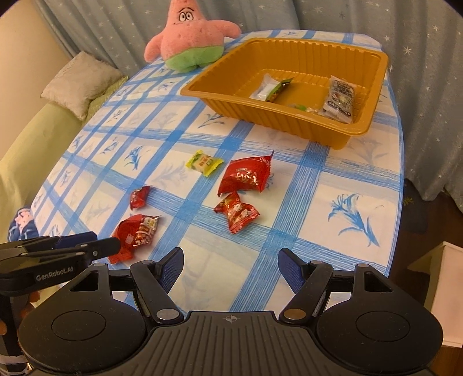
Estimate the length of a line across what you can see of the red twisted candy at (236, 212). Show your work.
Physical span ~ 3.8 cm
Edge pixels: (224, 197), (247, 225)
Apparent span = sqrt((247 - 224)**2 + (225 - 197)**2) = 36 px
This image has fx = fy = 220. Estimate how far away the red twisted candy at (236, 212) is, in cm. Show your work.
Distance = focal length * physical span / apparent span = 220 * 3.8 / 36 = 23.2 cm
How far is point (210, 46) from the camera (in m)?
0.432
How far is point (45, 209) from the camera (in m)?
0.407
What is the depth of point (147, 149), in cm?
36.1
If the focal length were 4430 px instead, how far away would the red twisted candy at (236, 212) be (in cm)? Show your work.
Distance = focal length * physical span / apparent span = 4430 * 3.8 / 36 = 467.6 cm
